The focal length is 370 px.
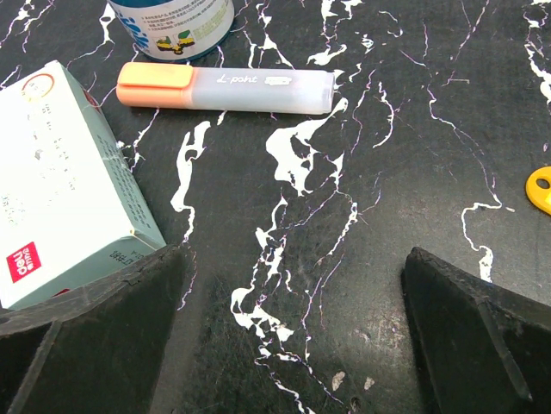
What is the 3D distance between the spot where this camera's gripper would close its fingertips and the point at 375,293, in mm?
38

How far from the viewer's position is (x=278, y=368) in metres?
0.147

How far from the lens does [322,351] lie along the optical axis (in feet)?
0.479

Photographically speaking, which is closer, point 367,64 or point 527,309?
point 527,309

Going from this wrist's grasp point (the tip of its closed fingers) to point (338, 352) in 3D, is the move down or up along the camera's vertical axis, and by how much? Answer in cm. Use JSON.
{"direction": "down", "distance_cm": 3.8}

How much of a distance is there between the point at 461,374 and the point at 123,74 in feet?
0.671

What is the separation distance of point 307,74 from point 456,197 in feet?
0.307

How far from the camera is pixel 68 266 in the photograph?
146mm

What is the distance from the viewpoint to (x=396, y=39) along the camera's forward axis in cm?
20.2

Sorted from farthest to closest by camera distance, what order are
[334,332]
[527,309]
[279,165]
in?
1. [279,165]
2. [334,332]
3. [527,309]

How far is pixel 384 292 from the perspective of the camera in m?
0.150

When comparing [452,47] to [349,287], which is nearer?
[349,287]

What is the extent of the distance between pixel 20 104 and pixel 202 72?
0.288ft

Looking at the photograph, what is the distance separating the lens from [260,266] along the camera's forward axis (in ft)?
0.541

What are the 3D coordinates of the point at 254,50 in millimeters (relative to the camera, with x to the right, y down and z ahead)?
(-12, -91, 217)

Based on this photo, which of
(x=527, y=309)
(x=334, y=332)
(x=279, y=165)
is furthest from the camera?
(x=279, y=165)

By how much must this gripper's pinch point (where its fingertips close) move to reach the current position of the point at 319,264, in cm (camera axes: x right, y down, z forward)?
(1.2, 0.6, 1.1)

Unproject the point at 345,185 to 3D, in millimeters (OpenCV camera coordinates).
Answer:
(33, -10, 172)

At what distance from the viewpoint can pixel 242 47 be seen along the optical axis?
22.0 centimetres

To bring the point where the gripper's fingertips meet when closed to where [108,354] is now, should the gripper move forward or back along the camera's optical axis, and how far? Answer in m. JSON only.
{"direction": "back", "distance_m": 0.055}

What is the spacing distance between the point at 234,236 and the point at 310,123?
6.9 cm

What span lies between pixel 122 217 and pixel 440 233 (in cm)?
13.1

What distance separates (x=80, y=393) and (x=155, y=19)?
18.1 centimetres

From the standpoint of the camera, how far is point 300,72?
0.617 feet

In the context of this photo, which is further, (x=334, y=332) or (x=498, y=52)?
(x=498, y=52)

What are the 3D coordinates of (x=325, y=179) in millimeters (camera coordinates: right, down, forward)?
(24, -13, 175)

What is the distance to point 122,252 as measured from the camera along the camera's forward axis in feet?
0.506
